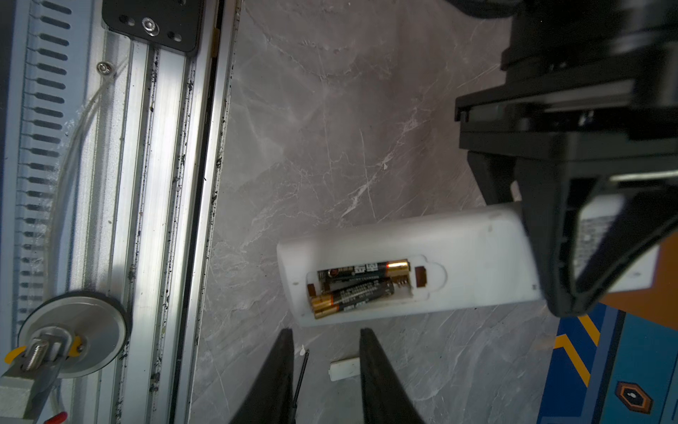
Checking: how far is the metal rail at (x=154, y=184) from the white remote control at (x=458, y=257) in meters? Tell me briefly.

Around 0.264 m.

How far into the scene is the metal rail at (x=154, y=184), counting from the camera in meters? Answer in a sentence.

It's roughly 0.231 m from the lens.

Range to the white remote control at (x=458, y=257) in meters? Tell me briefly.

Somewhere near 0.114 m.

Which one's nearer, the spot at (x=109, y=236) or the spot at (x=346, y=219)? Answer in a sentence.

The spot at (x=109, y=236) is nearer the lens.

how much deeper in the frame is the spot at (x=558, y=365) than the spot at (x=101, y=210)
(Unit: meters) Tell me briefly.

About 0.312 m further away.

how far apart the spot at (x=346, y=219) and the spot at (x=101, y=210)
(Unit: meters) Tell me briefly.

Close to 0.248 m.

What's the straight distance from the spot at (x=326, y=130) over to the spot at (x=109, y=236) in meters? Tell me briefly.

About 0.238 m.

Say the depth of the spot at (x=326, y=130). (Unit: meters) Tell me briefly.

0.284 m.

